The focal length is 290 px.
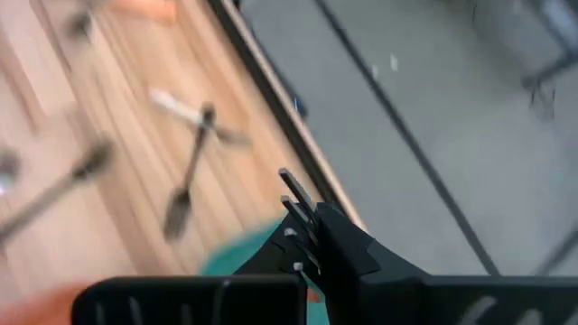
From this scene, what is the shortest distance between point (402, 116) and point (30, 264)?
5.535ft

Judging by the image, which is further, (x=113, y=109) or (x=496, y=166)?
(x=496, y=166)

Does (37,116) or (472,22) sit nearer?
(37,116)

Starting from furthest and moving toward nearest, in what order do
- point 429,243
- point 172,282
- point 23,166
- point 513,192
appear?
point 513,192, point 429,243, point 23,166, point 172,282

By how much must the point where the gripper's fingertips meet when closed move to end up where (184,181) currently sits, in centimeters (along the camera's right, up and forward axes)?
(-15.7, -0.6, 31.0)

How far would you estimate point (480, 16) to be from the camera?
7.112ft

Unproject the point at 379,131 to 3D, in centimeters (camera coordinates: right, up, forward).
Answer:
(50.4, 17.5, 159.3)

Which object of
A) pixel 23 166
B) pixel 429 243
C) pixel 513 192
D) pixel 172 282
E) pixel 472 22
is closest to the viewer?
pixel 172 282

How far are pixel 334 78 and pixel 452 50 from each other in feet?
3.226

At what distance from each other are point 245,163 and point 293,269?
1.304ft

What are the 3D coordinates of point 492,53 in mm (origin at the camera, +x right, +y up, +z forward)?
(1477, 789, 2087)

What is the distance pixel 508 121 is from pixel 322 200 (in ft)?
6.735

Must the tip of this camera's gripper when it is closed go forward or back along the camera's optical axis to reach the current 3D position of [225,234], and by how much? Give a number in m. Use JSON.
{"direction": "forward", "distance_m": 0.304}

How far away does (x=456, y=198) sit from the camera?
161.2 cm

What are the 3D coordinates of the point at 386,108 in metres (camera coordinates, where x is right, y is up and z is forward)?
(0.560, 0.310, 1.655)

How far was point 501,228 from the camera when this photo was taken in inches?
64.63

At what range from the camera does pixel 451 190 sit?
5.313 feet

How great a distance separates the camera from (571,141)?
6.749 feet

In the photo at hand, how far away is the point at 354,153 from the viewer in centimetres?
150.6

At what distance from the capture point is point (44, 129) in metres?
0.387

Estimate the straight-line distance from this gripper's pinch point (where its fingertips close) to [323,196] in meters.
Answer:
0.363

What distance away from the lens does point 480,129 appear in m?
1.830

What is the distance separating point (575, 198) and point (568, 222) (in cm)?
20.8

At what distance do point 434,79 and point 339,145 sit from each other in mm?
869

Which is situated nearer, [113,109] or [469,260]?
[113,109]

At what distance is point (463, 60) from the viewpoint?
6.483ft

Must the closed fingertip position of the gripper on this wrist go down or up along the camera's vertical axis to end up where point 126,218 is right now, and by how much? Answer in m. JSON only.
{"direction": "down", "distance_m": 0.053}
